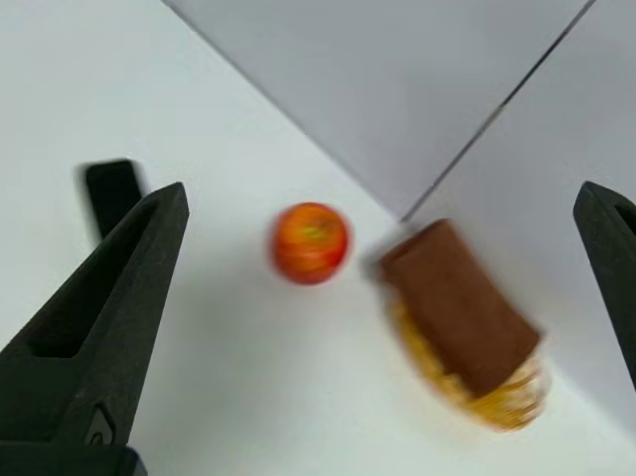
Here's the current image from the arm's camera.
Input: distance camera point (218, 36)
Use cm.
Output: about 66.7cm
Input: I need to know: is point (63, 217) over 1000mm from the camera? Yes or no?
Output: no
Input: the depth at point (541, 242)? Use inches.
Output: about 20.3in
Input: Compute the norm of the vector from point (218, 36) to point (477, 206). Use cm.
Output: about 39.3cm
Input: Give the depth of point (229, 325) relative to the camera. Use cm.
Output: about 50.5cm
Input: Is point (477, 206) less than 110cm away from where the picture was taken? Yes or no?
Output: yes
